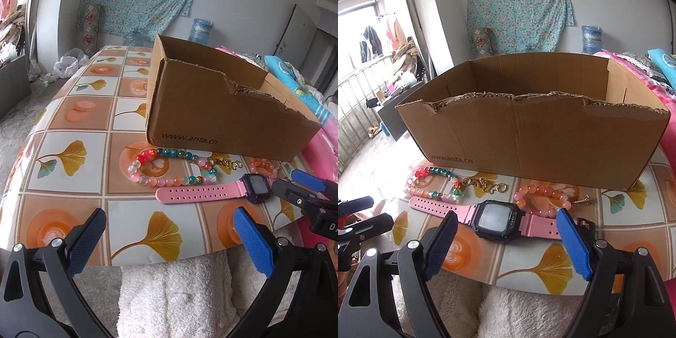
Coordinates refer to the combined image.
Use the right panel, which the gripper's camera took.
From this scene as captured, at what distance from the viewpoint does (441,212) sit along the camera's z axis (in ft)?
0.594

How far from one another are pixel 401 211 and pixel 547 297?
22.1 centimetres

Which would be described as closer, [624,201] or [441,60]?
[624,201]

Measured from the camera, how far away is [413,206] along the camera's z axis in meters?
0.193

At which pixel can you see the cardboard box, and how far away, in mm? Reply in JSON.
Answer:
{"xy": [533, 140], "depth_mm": 146}

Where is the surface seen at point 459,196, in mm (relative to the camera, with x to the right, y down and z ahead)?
(-61, 35, 196)

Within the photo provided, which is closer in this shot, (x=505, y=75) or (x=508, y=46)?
(x=505, y=75)

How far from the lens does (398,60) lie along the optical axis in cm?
134.2

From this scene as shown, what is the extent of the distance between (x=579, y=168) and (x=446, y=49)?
1.918 meters

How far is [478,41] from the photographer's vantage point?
148.8 centimetres

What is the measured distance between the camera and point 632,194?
15.2cm

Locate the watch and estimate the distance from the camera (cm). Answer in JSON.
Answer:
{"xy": [496, 220], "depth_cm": 15.0}

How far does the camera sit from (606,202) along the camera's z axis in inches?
6.13

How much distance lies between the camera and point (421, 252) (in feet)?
0.217

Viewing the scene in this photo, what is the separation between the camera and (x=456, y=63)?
150.7 centimetres

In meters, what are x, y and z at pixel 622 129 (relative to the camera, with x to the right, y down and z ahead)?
(0.093, -0.033, 0.103)

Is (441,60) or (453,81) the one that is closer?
(453,81)

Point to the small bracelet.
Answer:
(544, 198)

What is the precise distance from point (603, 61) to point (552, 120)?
0.238 metres

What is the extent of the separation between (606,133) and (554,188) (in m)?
0.091
